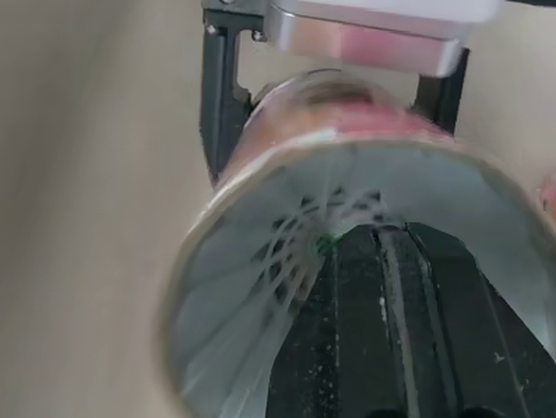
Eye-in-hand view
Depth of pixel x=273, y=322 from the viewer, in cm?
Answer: Roughly 10.7 centimeters from the viewpoint.
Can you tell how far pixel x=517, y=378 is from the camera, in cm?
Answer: About 5.8 centimeters from the camera.
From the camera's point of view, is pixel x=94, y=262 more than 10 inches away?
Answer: no
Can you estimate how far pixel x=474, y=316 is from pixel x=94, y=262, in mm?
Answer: About 163 millimeters.
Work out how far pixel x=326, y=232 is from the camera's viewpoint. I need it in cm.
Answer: The depth is 10.6 centimeters.
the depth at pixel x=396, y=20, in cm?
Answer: Approximately 9.7 centimeters.
